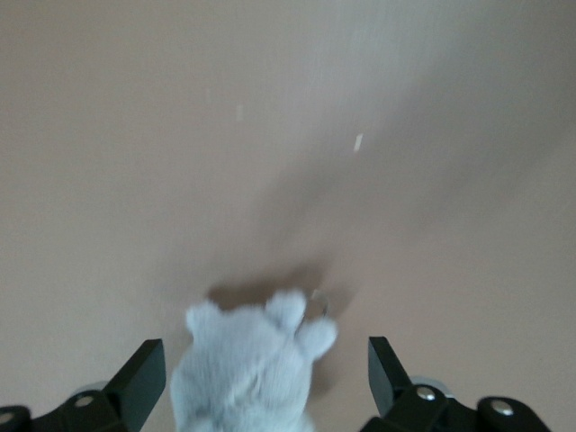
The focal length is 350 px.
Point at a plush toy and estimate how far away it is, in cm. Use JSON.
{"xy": [240, 380], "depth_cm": 18.5}
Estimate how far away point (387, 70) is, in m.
0.242
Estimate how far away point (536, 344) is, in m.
0.262
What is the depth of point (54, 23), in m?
0.240
